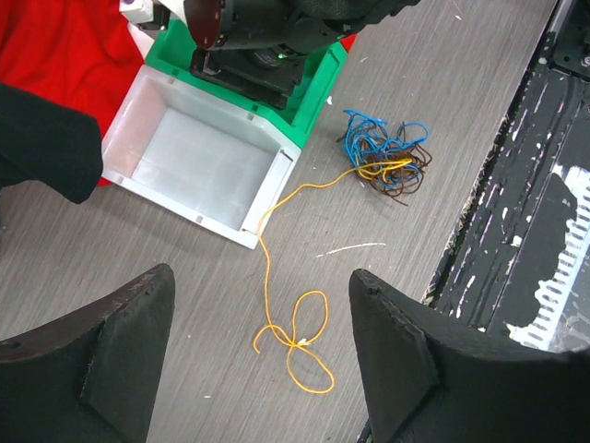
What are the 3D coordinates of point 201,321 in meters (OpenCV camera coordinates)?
(-0.106, 0.113, 0.443)

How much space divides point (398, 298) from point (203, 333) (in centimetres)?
37.4

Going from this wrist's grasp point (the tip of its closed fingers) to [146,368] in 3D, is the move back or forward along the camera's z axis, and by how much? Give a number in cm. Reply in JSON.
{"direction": "back", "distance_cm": 3.8}

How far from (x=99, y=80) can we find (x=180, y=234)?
0.682ft

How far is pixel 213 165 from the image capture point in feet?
1.513

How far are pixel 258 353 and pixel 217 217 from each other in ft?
0.524

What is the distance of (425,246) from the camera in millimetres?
460

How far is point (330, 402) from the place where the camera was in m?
0.439

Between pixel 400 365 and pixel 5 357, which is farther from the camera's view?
pixel 400 365

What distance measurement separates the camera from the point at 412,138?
1.548 feet

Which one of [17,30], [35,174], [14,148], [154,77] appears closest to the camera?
[14,148]

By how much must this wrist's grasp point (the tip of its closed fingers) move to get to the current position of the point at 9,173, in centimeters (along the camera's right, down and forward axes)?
(-20.0, -5.5, 13.2)

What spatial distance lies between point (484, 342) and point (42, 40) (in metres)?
0.541

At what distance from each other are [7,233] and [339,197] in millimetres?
395

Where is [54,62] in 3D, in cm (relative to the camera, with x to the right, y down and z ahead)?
(-28.4, -18.8, 44.9)

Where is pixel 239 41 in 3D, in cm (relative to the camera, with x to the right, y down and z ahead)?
(-3.5, -11.0, 24.3)

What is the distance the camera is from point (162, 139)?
1.517ft

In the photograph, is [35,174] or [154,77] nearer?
[35,174]

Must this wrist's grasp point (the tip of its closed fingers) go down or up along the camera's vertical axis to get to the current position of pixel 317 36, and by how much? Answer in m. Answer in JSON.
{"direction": "up", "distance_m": 0.144}

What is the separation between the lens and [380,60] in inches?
18.93

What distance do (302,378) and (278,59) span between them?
0.328 meters

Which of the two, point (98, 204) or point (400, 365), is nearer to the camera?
point (400, 365)

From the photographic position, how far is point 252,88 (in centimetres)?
37.4

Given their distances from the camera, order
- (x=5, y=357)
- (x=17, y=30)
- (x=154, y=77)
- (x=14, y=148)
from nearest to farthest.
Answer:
(x=5, y=357)
(x=14, y=148)
(x=154, y=77)
(x=17, y=30)

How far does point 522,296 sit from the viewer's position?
453 mm

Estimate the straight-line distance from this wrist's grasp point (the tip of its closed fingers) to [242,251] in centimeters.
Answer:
30.8

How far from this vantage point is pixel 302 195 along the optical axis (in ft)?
1.514
